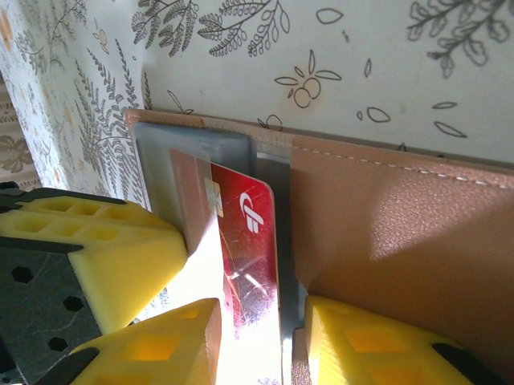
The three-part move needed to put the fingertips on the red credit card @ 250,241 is 4 millimeters left, 20 millimeters up and 7 millimeters forward.
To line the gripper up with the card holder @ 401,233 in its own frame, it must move 36 millimeters up.
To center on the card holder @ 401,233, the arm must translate right.
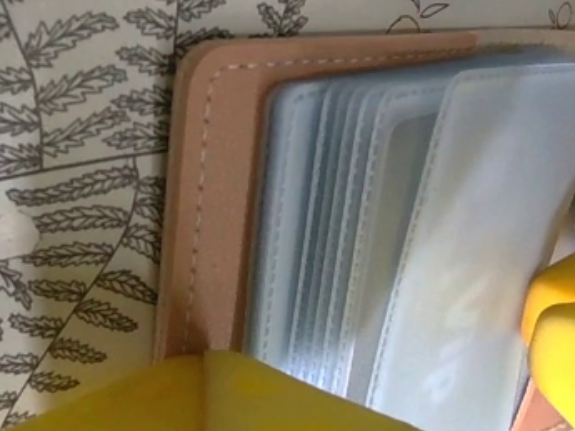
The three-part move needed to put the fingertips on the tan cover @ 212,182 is 1 millimeter right, 32 millimeters up and 3 millimeters forward.
